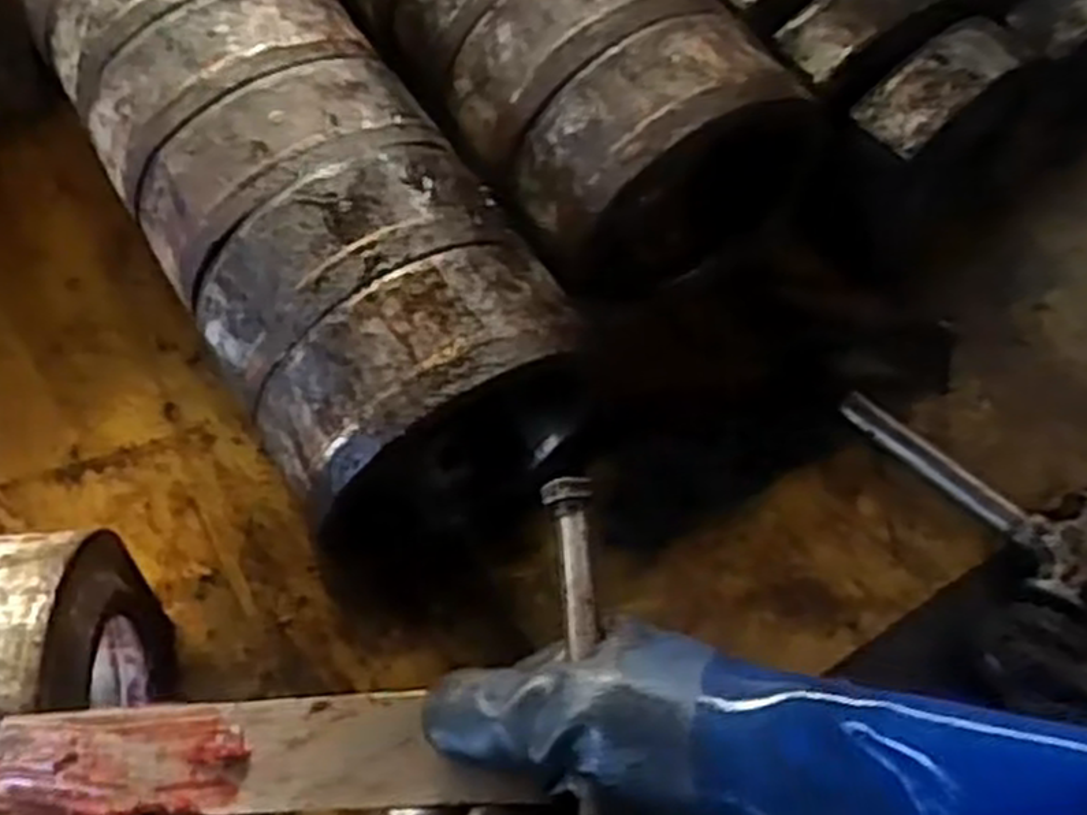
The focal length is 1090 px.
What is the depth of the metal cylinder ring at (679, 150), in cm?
84.6
